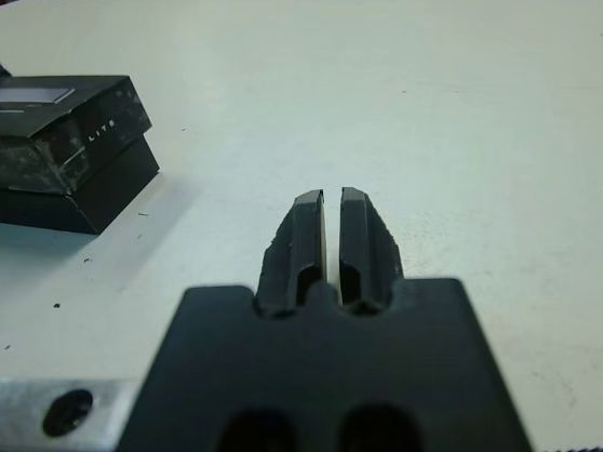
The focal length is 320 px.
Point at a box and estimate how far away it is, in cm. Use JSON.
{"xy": [64, 157], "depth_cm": 11.6}
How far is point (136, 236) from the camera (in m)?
0.13
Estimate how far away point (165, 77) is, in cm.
27.6
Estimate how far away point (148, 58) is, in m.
0.32
